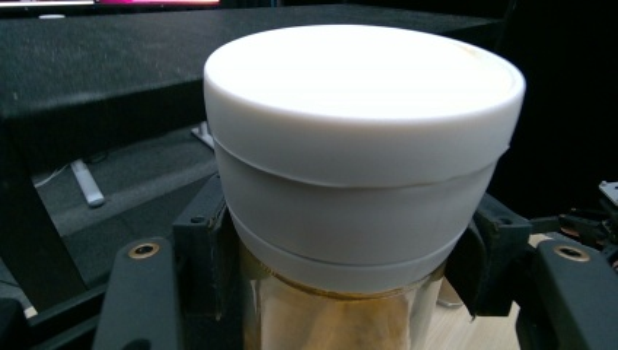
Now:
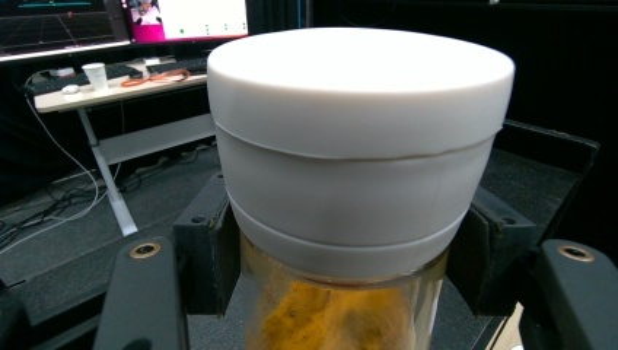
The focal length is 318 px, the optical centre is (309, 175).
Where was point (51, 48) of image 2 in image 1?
[5, 2]
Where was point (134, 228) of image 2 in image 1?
[100, 195]
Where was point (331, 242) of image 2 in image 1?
moved
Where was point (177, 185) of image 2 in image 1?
[145, 157]
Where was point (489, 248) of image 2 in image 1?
on the gripper
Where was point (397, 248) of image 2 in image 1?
moved
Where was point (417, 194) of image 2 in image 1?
moved
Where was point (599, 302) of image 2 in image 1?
on the gripper
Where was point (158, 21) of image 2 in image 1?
out of view
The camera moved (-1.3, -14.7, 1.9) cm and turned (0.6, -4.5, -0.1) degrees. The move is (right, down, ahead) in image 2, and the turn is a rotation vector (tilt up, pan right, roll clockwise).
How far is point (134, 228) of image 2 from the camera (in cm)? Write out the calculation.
In image 1: (100, 195)
Lens distortion: small
Without the rotation = (100, 195) rotated by (-0.6, 4.5, 0.1) degrees = (134, 197)
Shift in y = 197 − 228 = -31 px
Pixels from centre = 197 − 175 = 22 px
Depth = (focal length × move down − pixels from centre × move ahead) ÷ shift = (318 × (-14.7) − 22 × 1.9) ÷ (-31) = (-4674.6 − 41.8) ÷ (-31) = -4716.4 ÷ (-31) = 152.1 cm
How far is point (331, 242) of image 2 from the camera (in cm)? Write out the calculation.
In image 1: it moved, so can't triangulate
Depth by eye ≈ 5.7 cm
